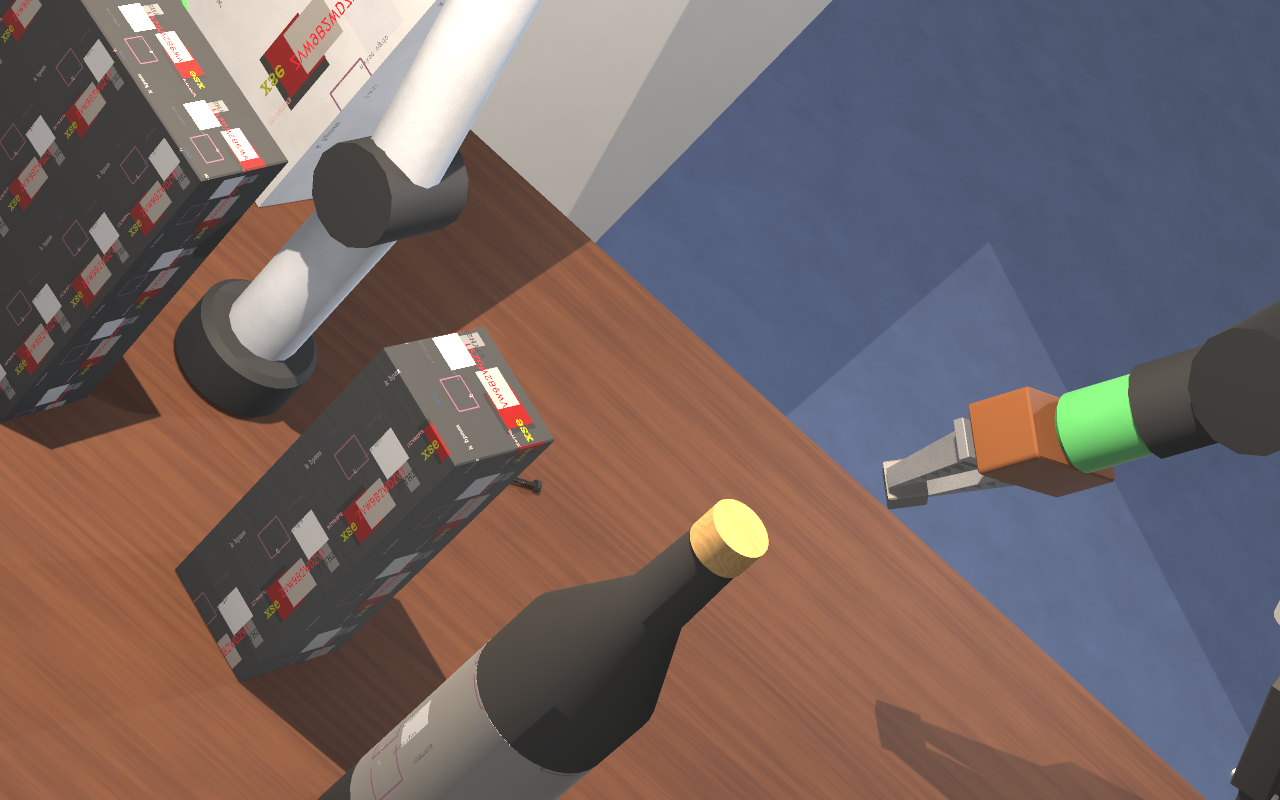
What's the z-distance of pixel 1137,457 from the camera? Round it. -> 5 feet
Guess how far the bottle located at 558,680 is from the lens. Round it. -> 5 feet
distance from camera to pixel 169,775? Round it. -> 5 feet
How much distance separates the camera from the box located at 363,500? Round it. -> 5 feet
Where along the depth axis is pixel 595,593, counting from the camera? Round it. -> 5 feet
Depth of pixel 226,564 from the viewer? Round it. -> 5 feet
